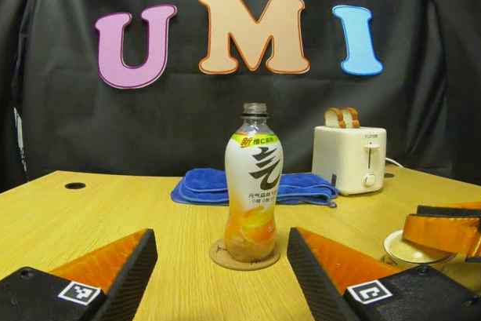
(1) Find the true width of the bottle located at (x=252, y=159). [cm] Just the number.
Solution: 5.2
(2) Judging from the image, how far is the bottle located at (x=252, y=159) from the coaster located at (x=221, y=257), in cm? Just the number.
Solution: 14.7
